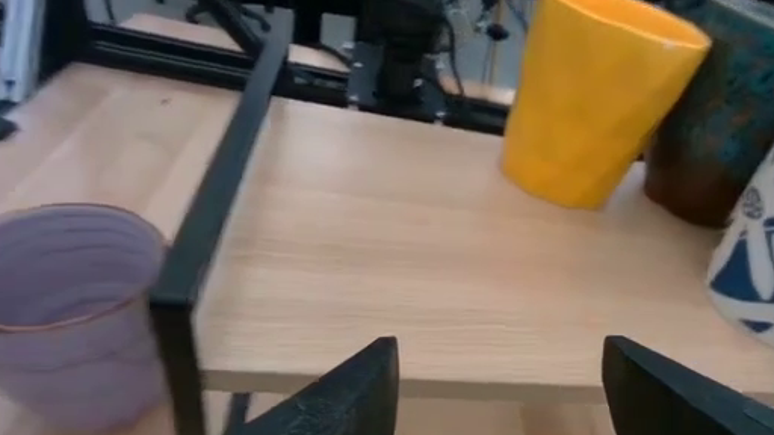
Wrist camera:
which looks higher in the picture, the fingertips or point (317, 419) the fingertips
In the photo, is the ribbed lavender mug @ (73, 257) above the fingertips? yes
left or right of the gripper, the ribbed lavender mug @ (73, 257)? left
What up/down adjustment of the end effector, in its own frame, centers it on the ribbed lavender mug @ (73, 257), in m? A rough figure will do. down 0.03 m
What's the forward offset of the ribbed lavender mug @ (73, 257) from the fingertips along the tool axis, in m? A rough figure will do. 0.14 m
